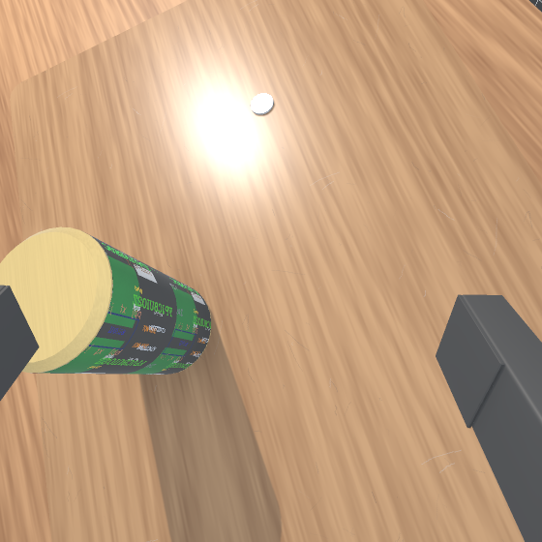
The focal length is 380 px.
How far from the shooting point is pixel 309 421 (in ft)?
0.79

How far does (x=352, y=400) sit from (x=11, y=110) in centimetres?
42.5

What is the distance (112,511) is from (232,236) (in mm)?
206

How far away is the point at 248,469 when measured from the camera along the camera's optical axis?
9.45 inches

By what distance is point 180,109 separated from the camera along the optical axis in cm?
33.2

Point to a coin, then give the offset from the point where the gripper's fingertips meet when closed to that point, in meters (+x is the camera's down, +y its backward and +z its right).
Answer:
(261, 104), offset (-0.150, -0.221, 0.001)

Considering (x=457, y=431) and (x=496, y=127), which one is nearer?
(x=457, y=431)

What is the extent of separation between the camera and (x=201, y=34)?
0.35m

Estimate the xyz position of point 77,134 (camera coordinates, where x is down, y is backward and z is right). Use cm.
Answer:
(-12.8, -35.2, -18.1)

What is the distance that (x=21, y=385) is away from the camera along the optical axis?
296mm

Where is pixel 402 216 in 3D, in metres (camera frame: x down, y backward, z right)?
(-0.038, -0.261, 0.091)

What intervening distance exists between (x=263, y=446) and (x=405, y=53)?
308 mm

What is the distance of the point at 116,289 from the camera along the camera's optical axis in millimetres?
164

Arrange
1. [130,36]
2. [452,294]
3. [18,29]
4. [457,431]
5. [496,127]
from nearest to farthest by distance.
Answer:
[457,431] < [452,294] < [496,127] < [130,36] < [18,29]

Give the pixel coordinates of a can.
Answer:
(103, 308)

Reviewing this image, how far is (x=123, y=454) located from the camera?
0.26 metres

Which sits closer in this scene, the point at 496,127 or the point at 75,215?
the point at 496,127

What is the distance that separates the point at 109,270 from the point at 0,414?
0.732ft

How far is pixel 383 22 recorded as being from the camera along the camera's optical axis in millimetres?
307
